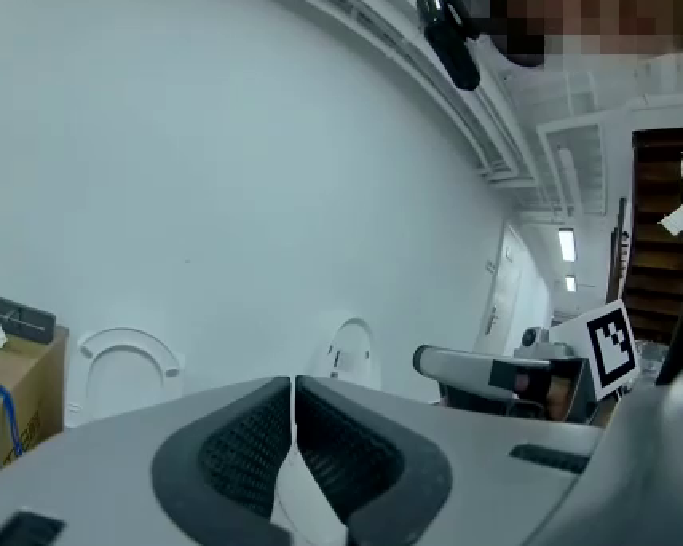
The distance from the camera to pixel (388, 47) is 44 inches.
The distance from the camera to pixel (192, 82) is 29 inches.
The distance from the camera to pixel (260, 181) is 39 inches.
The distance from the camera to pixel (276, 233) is 42 inches.
